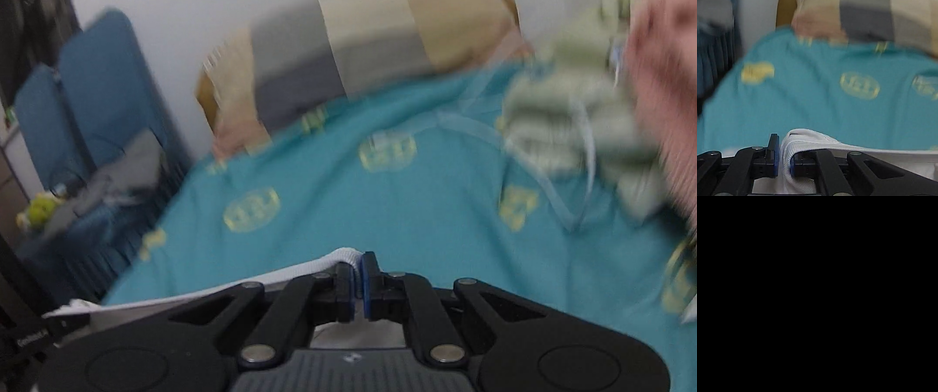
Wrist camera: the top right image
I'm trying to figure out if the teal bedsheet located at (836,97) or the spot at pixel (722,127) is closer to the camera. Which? The spot at pixel (722,127) is nearer the lens.
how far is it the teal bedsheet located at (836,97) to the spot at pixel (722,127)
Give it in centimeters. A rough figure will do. About 25 cm.
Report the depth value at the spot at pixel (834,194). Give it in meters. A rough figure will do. 0.06 m from the camera.
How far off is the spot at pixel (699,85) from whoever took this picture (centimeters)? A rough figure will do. About 59 cm.
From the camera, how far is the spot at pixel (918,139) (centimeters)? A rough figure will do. Roughly 38 cm from the viewpoint.
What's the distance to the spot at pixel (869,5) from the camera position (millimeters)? Roughly 679 mm from the viewpoint.
